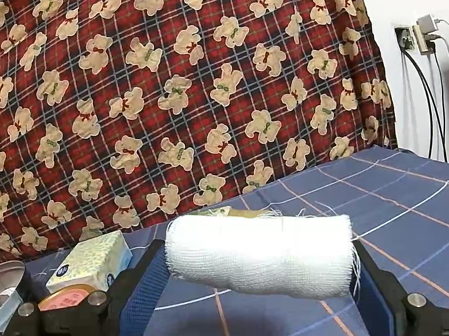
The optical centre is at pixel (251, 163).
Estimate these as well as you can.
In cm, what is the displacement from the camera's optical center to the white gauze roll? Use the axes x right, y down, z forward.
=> (1.6, 3.2, 9.7)
